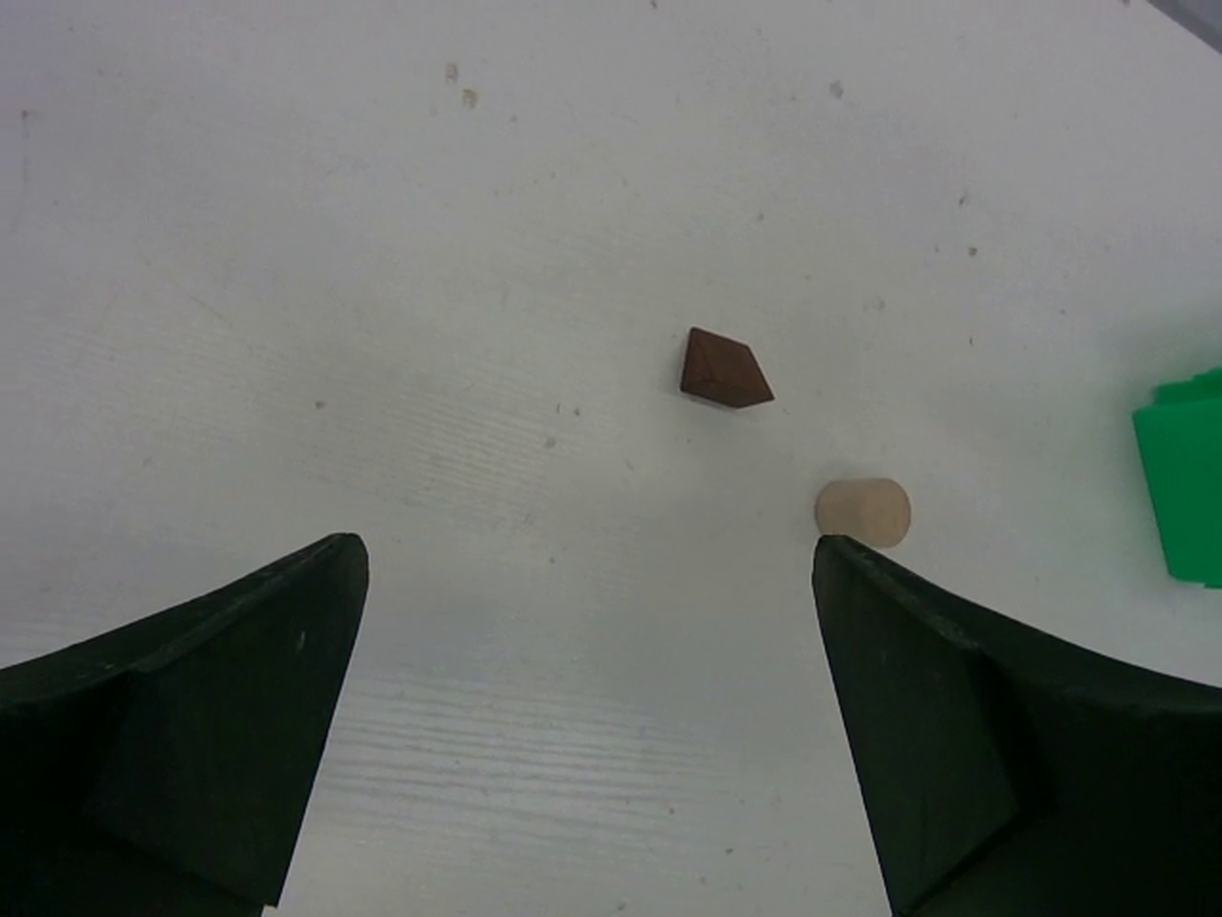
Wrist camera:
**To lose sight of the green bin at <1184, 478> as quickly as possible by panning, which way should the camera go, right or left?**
left

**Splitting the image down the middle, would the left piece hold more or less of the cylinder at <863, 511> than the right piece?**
less

